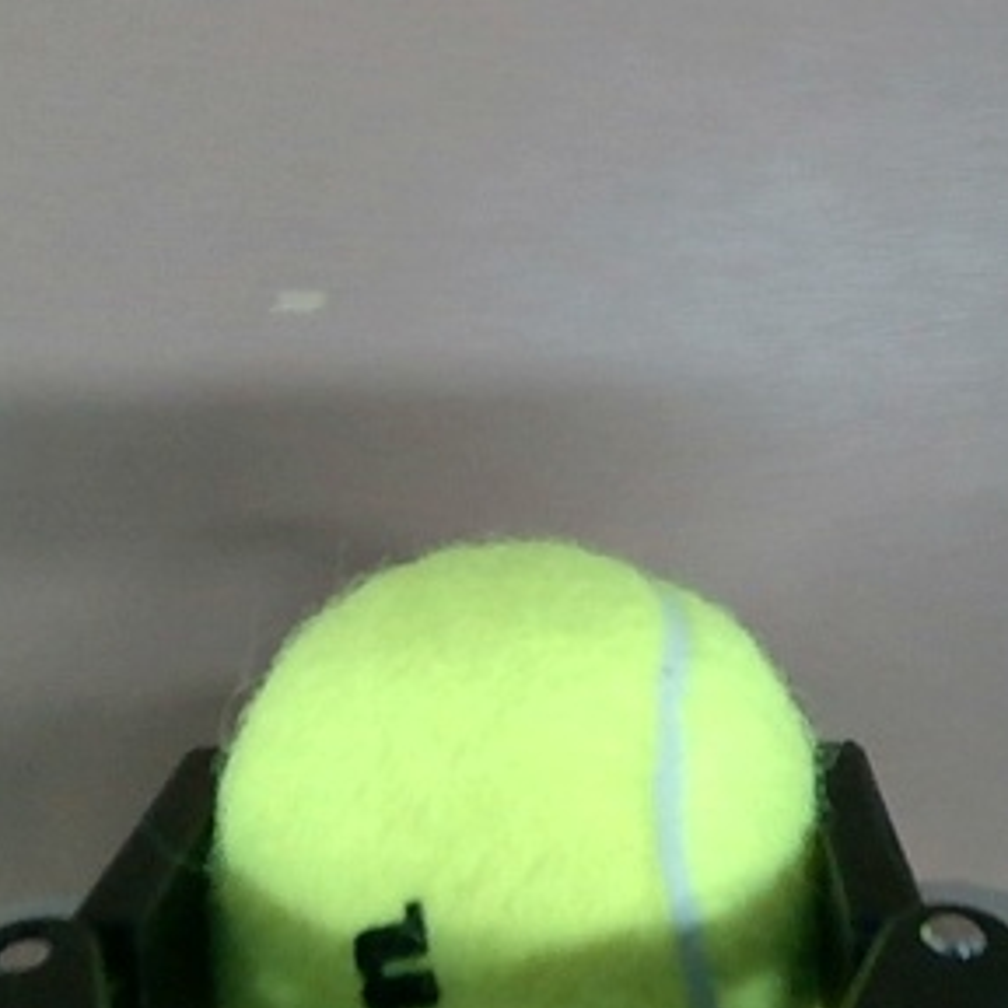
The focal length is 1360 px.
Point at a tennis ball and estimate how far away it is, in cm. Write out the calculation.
Location: (516, 796)
Edge pixels: (215, 843), (810, 843)
Apparent span = 810 − 215 = 595 px
Physical span ≈ 5.9 cm
Distance = focal length × physical span ÷ apparent span = 1360 × 5.9 ÷ 595 = 13.5 cm
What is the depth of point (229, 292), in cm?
24.6
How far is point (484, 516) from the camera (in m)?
0.246
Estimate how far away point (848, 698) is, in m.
0.245
